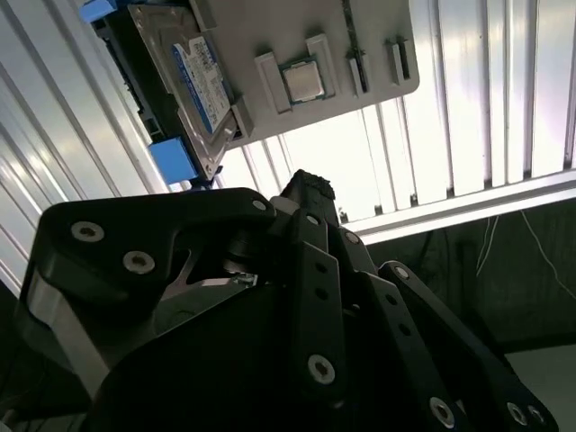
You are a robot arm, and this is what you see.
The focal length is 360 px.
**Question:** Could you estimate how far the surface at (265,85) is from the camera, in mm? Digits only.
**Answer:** 324

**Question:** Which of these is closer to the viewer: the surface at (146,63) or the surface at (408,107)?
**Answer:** surface at (146,63)

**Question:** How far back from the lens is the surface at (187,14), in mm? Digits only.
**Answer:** 262

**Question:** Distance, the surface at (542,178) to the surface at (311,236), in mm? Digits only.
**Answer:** 381

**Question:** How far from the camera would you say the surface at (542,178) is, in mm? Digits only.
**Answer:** 380

